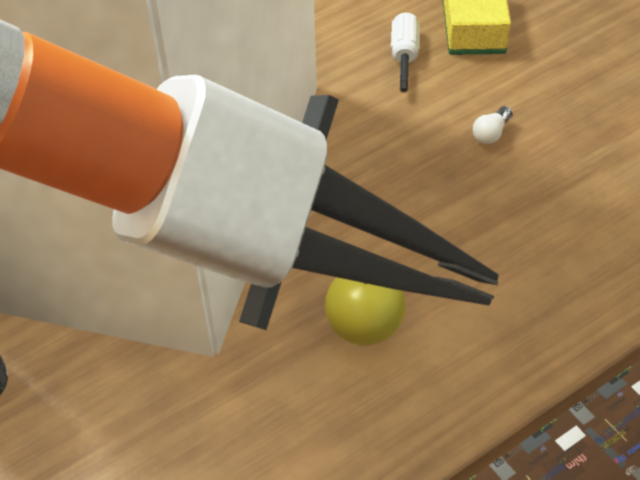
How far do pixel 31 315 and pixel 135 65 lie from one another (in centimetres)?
32.1

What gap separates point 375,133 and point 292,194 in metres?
0.578

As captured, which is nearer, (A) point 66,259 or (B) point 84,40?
(B) point 84,40

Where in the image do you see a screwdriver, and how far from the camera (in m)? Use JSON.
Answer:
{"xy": [405, 44], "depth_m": 1.009}

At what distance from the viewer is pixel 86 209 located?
713 millimetres

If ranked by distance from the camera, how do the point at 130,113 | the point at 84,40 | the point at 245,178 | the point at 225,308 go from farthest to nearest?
1. the point at 225,308
2. the point at 84,40
3. the point at 245,178
4. the point at 130,113

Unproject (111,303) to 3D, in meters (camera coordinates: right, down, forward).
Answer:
(-0.157, 0.048, 0.798)

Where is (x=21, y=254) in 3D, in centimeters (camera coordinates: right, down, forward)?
(-21.9, 1.1, 77.7)

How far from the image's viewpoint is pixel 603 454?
1652mm

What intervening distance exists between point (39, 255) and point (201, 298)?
12.4cm

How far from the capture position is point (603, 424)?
5.527 ft

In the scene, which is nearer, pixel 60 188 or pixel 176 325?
pixel 60 188

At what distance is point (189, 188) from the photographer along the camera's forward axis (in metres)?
0.377

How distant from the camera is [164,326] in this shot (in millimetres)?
805

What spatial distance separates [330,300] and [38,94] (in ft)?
1.568

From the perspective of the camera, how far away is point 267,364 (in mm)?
816

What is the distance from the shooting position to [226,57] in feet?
2.303

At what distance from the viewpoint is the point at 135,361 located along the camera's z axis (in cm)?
82.1
